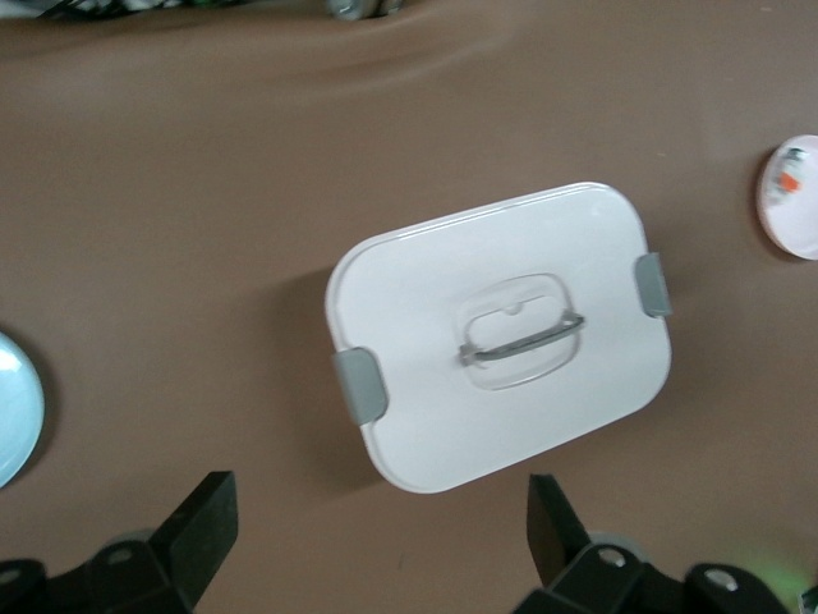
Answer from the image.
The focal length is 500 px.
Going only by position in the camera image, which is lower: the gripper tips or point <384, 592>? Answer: Point <384, 592>.
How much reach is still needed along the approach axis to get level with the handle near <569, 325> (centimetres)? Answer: 31.7 centimetres.
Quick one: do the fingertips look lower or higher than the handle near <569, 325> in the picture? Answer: Lower.
